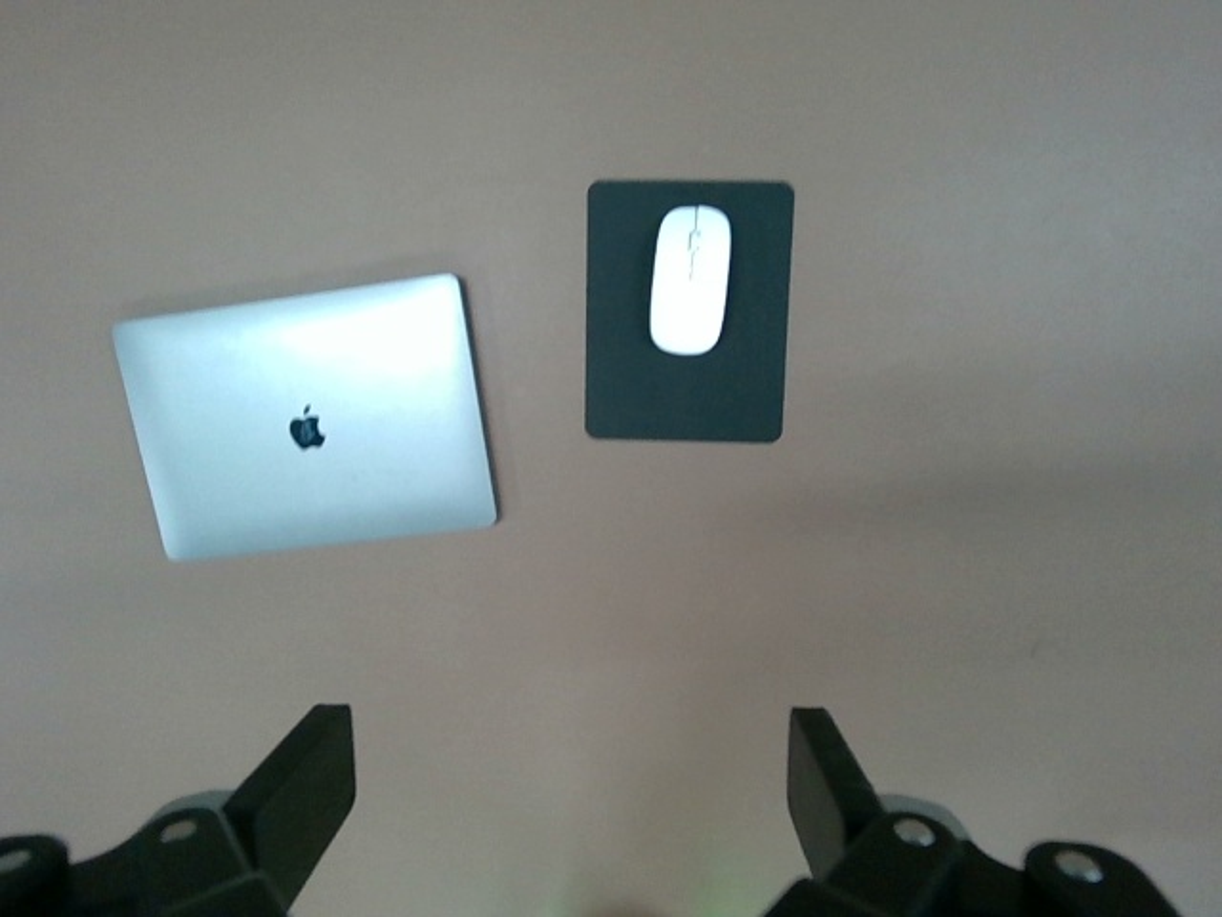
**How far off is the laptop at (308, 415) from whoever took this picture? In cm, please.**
62.6 centimeters

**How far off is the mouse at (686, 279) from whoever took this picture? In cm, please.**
58.0 centimeters

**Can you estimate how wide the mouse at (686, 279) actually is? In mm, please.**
62 millimeters

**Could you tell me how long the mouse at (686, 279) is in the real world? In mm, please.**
118 millimeters

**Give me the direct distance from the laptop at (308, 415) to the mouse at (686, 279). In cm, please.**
33.5 centimeters

